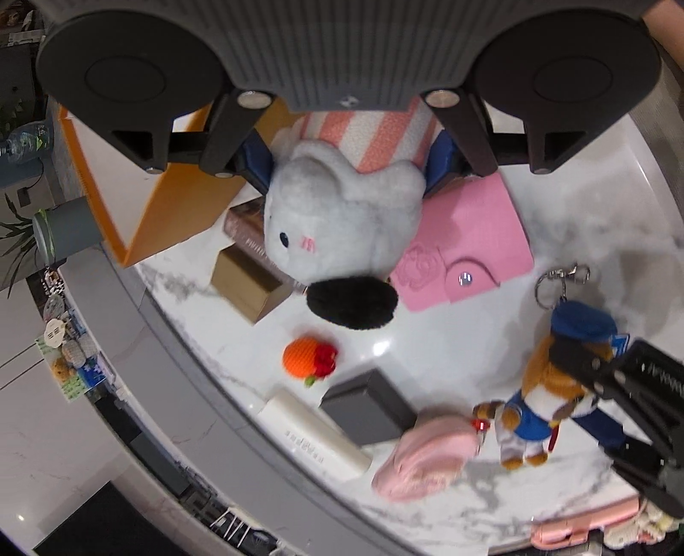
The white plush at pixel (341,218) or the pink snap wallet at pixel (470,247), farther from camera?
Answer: The pink snap wallet.
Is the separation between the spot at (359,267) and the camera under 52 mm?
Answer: Nope.
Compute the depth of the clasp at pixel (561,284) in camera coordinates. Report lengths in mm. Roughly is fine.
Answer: 192 mm.
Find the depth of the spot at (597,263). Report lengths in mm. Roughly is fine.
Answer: 174 mm.
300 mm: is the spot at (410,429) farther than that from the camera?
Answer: Nope.
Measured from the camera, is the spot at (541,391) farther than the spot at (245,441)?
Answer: Nope.
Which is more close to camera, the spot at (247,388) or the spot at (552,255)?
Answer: The spot at (552,255).
